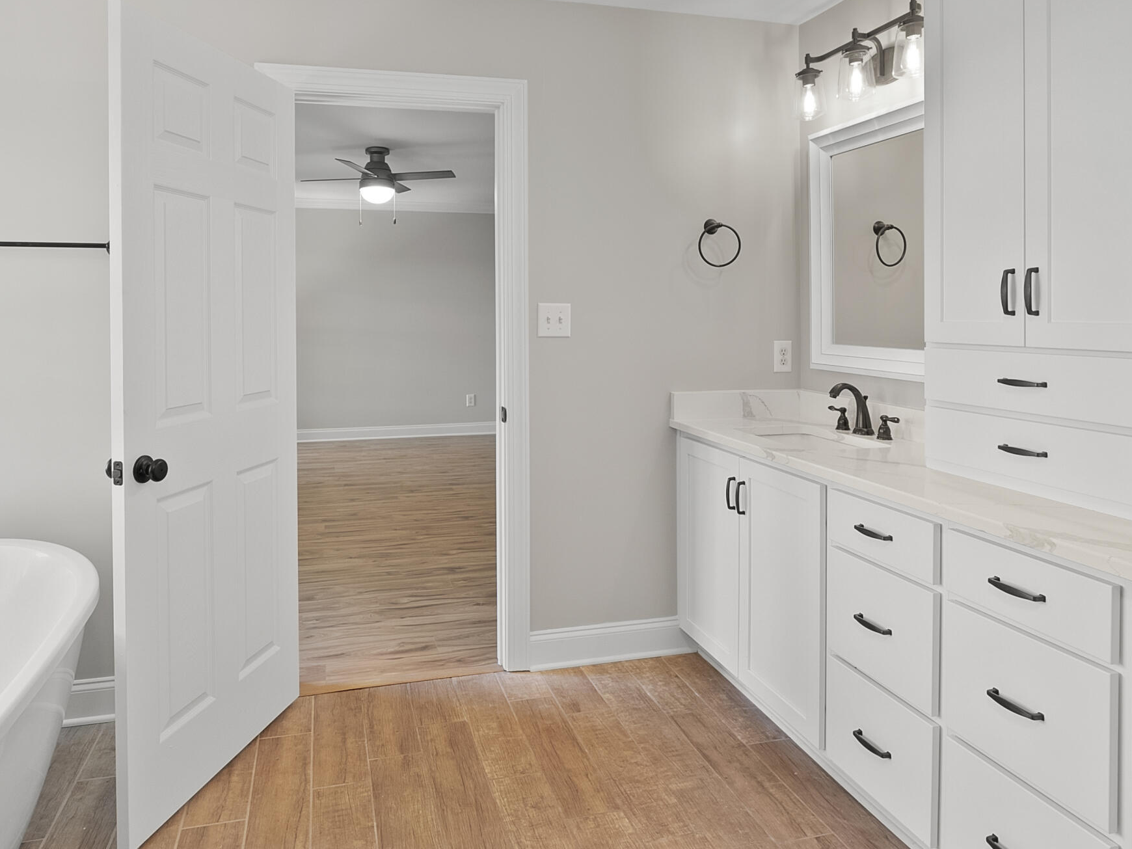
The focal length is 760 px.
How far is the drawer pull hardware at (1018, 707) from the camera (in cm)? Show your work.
Edge pixels: (986, 691), (1042, 721)
Real span ≈ 12.2 cm
Apparent span = √((1042 - 986)² + (721 - 691)²) = 64 px
Depth = focal length · real span / apparent span = 760 · 12.2 / 64 = 144.9 cm
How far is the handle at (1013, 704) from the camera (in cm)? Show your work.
Edge pixels: (986, 691), (1042, 721)
Real span ≈ 12.2 cm
Apparent span = √((1042 - 986)² + (721 - 691)²) = 64 px
Depth = focal length · real span / apparent span = 760 · 12.2 / 64 = 144.9 cm
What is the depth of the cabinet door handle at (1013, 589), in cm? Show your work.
Edge pixels: (987, 578), (1045, 602)
Real span ≈ 12.0 cm
Apparent span = √((1045 - 987)² + (602 - 578)²) = 63 px
Depth = focal length · real span / apparent span = 760 · 12.0 / 63 = 144.8 cm
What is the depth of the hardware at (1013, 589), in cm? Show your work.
Edge pixels: (987, 579), (1045, 602)
Real span ≈ 11.9 cm
Apparent span = √((1045 - 987)² + (602 - 579)²) = 62 px
Depth = focal length · real span / apparent span = 760 · 11.9 / 62 = 145.9 cm
